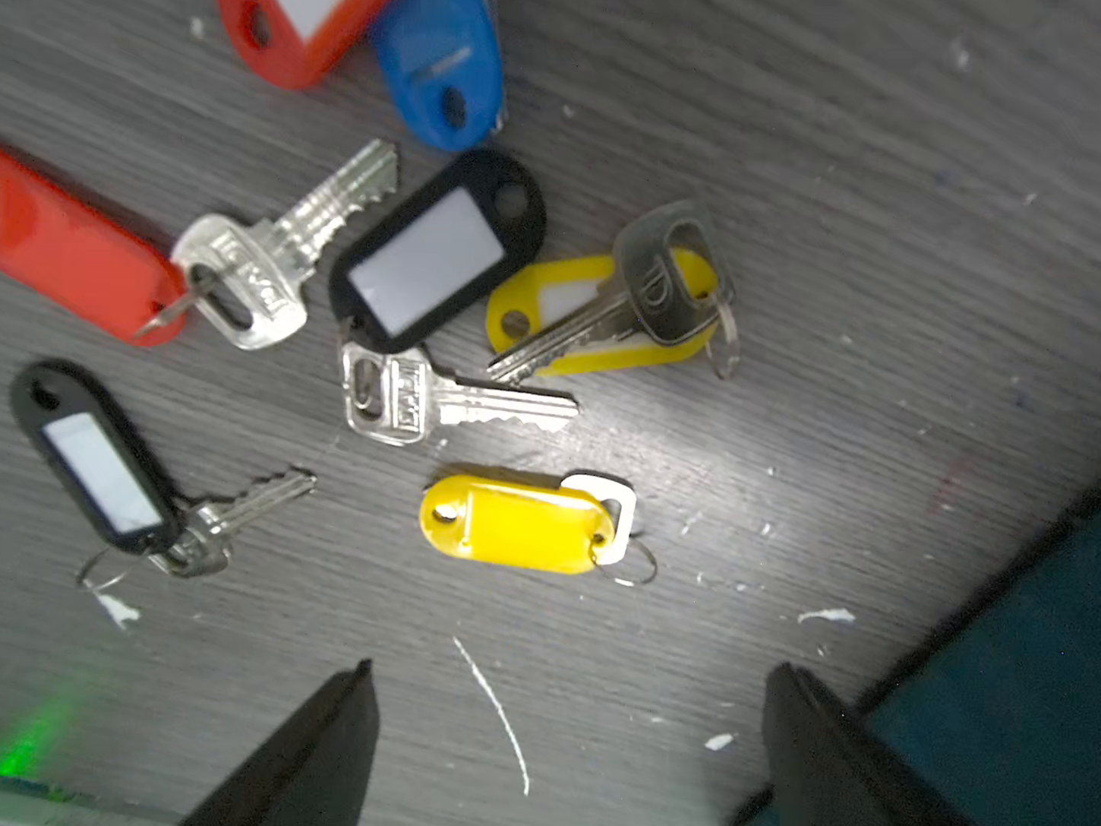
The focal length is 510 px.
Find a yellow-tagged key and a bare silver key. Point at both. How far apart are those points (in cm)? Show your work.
Yellow-tagged key: at (529, 527), depth ≈ 12.6 cm
Bare silver key: at (403, 397), depth ≈ 11.5 cm
Gap in the image plane ≈ 4.1 cm
Depth gap = 12.6 − 11.5 = 1.1 cm
Total distance = √(gap in the image plane² + depth gap²) = √(4.1² + 1.1²) = 4.2 cm
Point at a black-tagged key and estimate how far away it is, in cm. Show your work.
Position in the image: (464, 232)
Edge pixels: (354, 323), (532, 178)
Size in pixels = √((532 − 354)² + (323 − 178)²) = 230 px
Physical size ≈ 4.5 cm
Depth = focal length × physical size ÷ size in pixels = 510 × 4.5 ÷ 230 = 10.0 cm
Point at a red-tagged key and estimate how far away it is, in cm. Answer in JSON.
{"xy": [3, 210], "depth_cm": 9.5}
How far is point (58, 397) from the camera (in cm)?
11.7
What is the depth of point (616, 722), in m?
0.169
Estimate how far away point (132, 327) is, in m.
0.105
